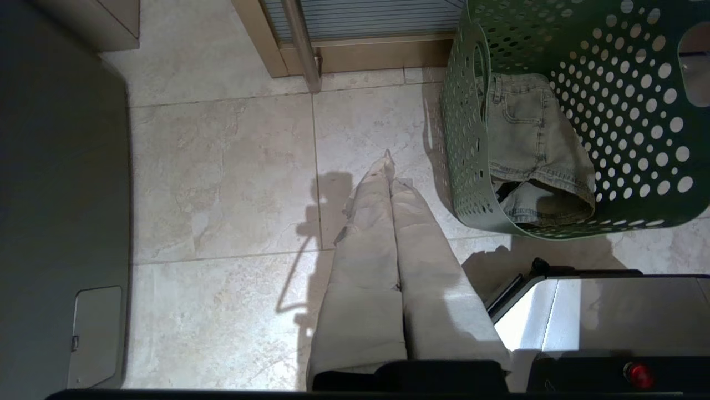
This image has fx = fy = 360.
1. I'm trying to figure out if the basket seen at (466, 139) or the denim seen at (527, 133) is closer to the camera. Which?
Pretty sure it's the basket.
2. distance from camera to point (577, 36)?
Looks like 22.7 inches.
3. Which has the larger depth value, point (576, 105) or point (573, 372)?
Point (576, 105) is more distant.
4. Depth of point (630, 85) from the viewer?
About 19.9 inches.
